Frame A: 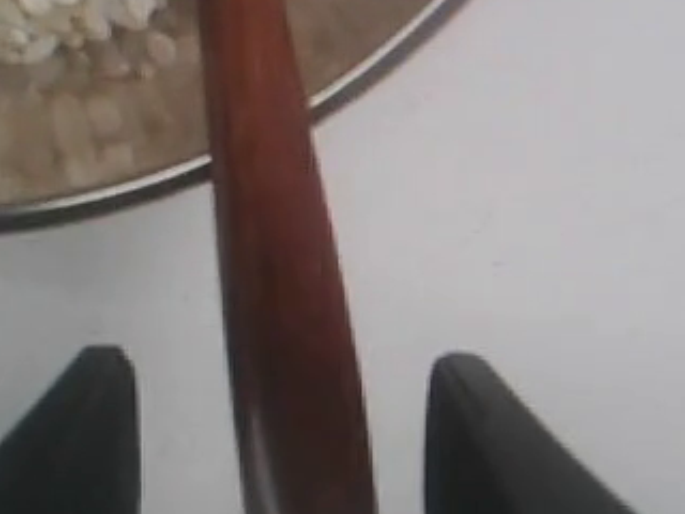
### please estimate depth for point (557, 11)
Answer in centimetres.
approx. 20.3cm

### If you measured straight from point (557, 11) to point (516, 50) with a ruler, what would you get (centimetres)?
approx. 1.0cm

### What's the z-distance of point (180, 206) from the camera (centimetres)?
approx. 20.2cm

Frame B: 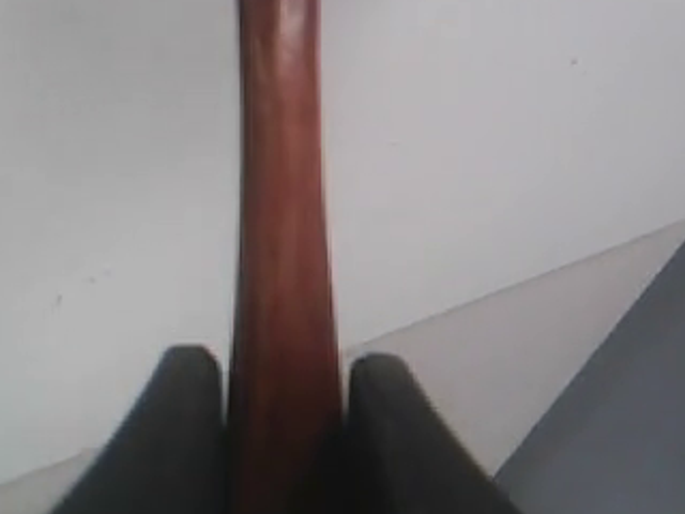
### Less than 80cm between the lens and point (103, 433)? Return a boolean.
true

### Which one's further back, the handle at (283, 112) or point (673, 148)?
point (673, 148)

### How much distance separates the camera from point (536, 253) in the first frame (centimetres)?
approx. 23.1cm

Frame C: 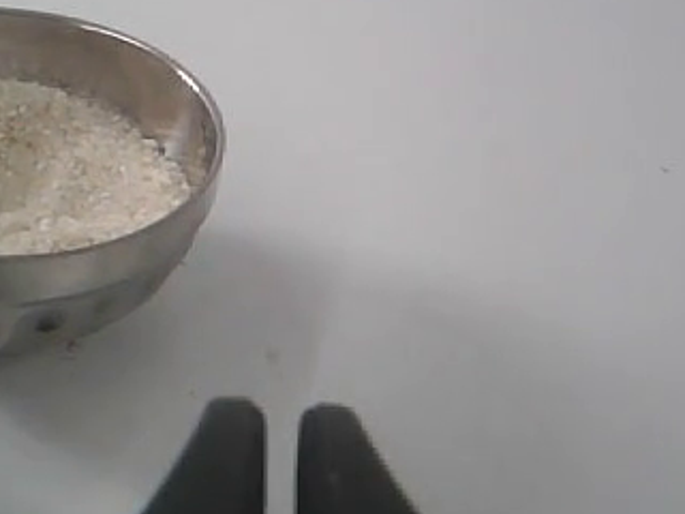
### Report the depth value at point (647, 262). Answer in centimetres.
approx. 47.1cm

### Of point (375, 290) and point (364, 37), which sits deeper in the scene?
point (364, 37)

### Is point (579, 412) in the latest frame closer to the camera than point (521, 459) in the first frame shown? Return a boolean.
false

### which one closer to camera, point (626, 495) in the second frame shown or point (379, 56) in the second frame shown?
point (379, 56) in the second frame shown

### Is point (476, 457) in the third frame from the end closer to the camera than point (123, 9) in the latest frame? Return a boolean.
true

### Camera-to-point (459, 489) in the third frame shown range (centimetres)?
approx. 35.1cm

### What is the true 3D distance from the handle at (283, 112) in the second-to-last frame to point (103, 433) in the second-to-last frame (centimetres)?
approx. 39.5cm

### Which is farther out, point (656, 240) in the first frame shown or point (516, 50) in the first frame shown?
point (656, 240) in the first frame shown

